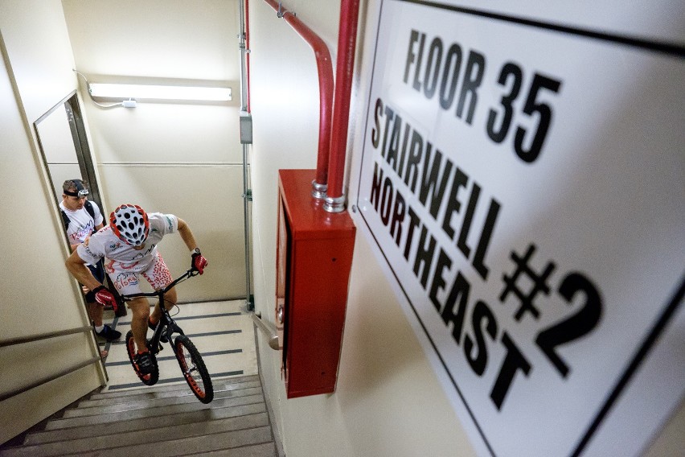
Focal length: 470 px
Question: Estimate depth: the ceiling light tube at pixel (160, 92).
A) 2.15 metres
B) 4.35 metres
C) 1.06 metres
Answer: B) 4.35 metres

Question: To pick up the white and red helmet at pixel (130, 224), how wide is it across?
A) 0.10 metres
B) 0.21 metres
C) 0.05 metres
D) 0.45 metres
Answer: B) 0.21 metres

Question: longest dimension the ceiling light tube at pixel (160, 92)
A) 1.30 metres
B) 0.67 metres
C) 2.54 metres
D) 4.94 metres
Answer: A) 1.30 metres

Question: How long is the man wearing cap at pixel (77, 234), measured along its longest visible side?
A) 0.79 metres
B) 1.46 metres
Answer: B) 1.46 metres

Question: Which is nearer to the camera, would you say: the bicycle at pixel (178, 347) or the white and red helmet at pixel (130, 224)?
A) the bicycle
B) the white and red helmet
Answer: B) the white and red helmet

